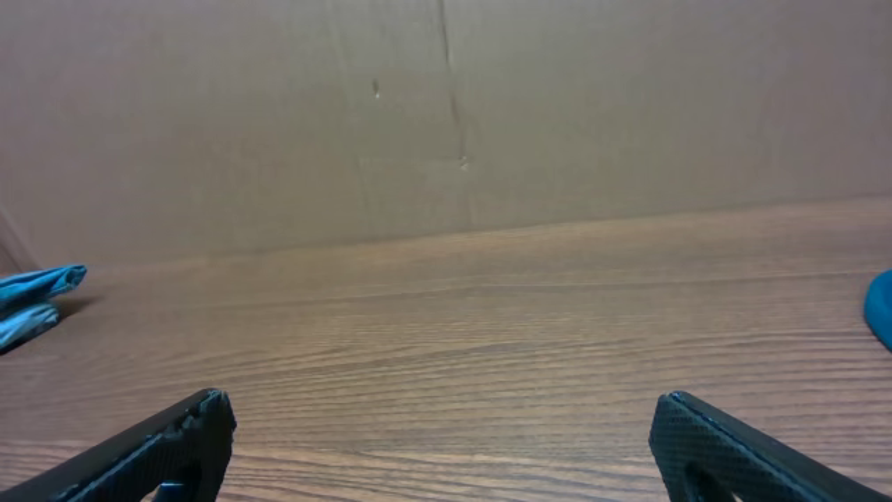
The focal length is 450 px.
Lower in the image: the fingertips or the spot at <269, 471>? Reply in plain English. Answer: The spot at <269, 471> is lower in the image.
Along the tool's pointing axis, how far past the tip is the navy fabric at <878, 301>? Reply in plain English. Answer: Counting only the direction the gripper points, the navy fabric at <878, 301> is ahead of the jaw tips by 9.1 in.
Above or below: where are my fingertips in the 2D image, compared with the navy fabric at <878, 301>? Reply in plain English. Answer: In the 2D image, the fingertips are below the navy fabric at <878, 301>.
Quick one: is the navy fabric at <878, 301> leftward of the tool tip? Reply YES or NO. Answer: NO
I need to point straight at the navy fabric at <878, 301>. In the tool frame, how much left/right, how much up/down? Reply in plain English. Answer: The alignment correction needed for the navy fabric at <878, 301> in the end effector's frame is 13.3 in right and 4.4 in down.
